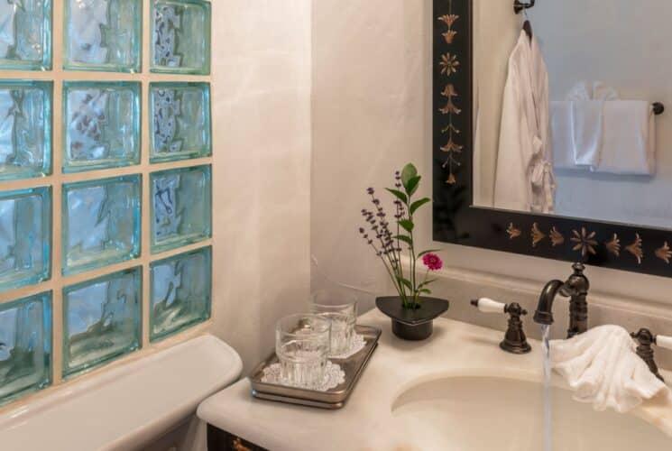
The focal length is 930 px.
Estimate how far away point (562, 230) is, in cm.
153.6
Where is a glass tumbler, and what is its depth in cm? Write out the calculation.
Location: (302, 349)
Edge pixels: (302, 314), (303, 387)
Size in the image = sqrt((303 - 302)^2 + (387 - 314)^2) = 73 px
Physical size: about 11.2 cm
Depth = focal length * physical size / size in the image = 930 * 11.2 / 73 = 142.7 cm
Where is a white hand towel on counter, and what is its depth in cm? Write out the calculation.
Location: (605, 369)
Edge pixels: (551, 342), (668, 391)
Size in the image = sqrt((668 - 551)^2 + (391 - 342)^2) = 127 px
Physical size: about 19.0 cm
Depth = focal length * physical size / size in the image = 930 * 19.0 / 127 = 139.1 cm
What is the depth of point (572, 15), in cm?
151.5
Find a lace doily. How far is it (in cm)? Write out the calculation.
Location: (325, 386)
Edge pixels: (262, 376), (345, 377)
Size in the image = sqrt((345 - 262)^2 + (377 - 376)^2) = 83 px
Physical size: about 12.7 cm
Depth = focal length * physical size / size in the image = 930 * 12.7 / 83 = 142.3 cm
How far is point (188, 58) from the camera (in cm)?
156.7
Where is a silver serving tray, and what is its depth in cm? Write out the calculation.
Location: (313, 395)
Edge pixels: (254, 397), (377, 345)
Size in the image = sqrt((377 - 254)^2 + (397 - 345)^2) = 134 px
Physical size: about 19.8 cm
Depth = focal length * physical size / size in the image = 930 * 19.8 / 134 = 137.4 cm
